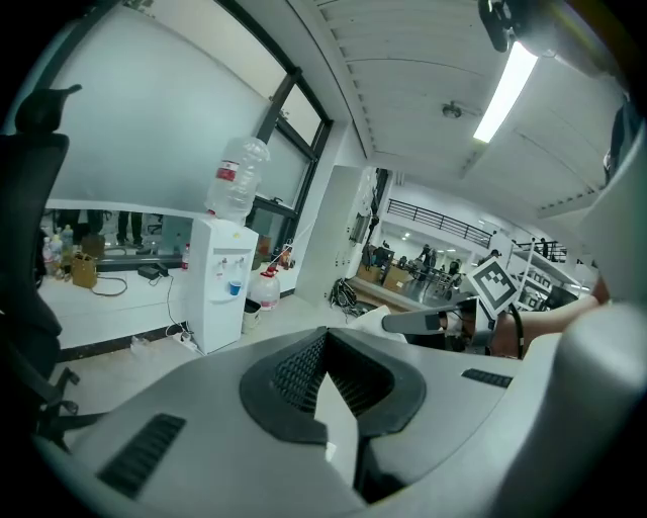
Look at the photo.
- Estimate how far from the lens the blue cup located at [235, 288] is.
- Roughly 82.4 cm.
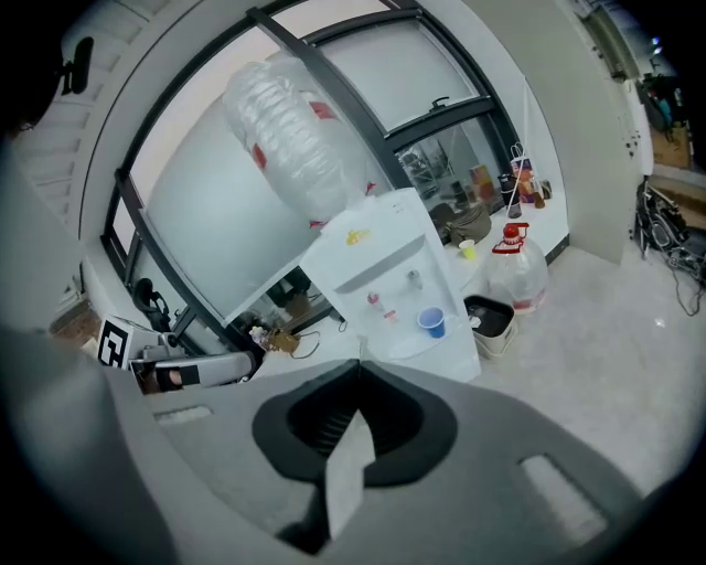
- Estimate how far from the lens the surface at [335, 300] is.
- Roughly 40.5 cm.
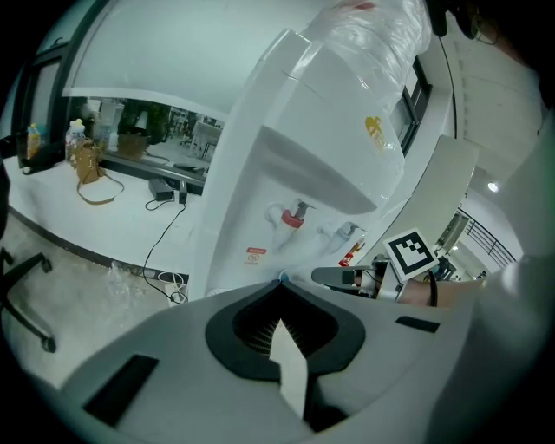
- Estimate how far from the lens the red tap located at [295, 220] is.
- Roughly 13.8 cm.
